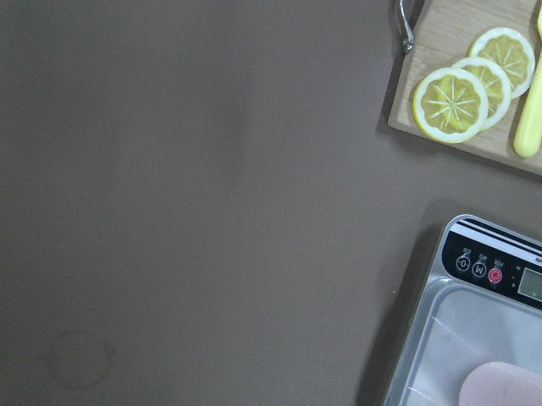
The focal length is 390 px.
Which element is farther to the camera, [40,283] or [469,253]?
[469,253]

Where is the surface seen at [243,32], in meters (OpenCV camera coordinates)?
(-0.022, -0.135, 0.307)

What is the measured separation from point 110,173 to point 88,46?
0.10 metres

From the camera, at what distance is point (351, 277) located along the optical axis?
31.9cm

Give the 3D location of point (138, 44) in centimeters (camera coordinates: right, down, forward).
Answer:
(-10.0, -12.2, 29.7)

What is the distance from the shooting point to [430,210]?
1.074 feet

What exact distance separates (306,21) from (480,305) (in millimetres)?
257

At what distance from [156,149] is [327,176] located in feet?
0.44

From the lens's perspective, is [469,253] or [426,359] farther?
[469,253]

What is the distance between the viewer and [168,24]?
11.81 inches

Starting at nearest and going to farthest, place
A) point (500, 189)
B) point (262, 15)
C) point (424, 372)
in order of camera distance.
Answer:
point (424, 372)
point (262, 15)
point (500, 189)

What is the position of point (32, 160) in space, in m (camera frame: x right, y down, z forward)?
(-0.175, -0.033, 0.287)

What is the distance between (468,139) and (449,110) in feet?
0.09

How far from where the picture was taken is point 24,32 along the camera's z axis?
0.29 meters

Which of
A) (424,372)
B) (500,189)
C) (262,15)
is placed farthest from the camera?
(500,189)

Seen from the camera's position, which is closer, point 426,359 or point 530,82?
point 426,359

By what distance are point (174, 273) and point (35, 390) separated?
0.427 ft

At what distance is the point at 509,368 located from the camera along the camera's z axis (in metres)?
0.28

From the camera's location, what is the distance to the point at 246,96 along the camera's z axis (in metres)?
0.31

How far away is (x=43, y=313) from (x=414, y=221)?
0.969 ft

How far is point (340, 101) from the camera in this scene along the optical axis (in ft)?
1.04

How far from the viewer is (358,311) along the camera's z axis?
319 millimetres

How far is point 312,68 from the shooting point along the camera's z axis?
0.31 m
